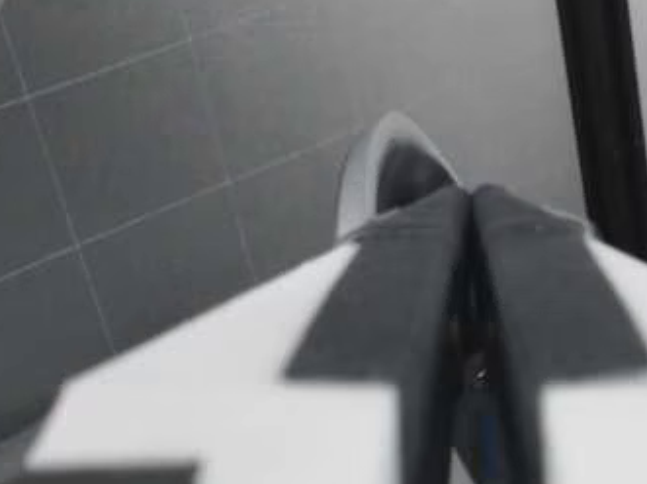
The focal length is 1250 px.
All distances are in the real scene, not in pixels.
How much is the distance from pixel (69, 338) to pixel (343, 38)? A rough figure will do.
122 mm
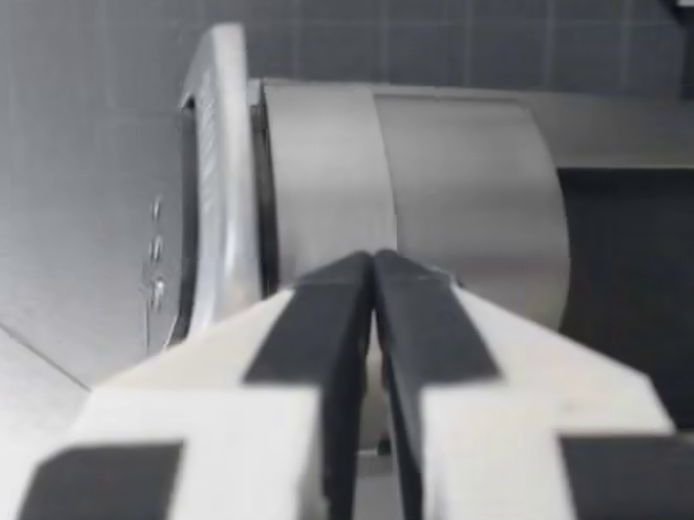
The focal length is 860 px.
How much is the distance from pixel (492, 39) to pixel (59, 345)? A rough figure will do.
284 mm
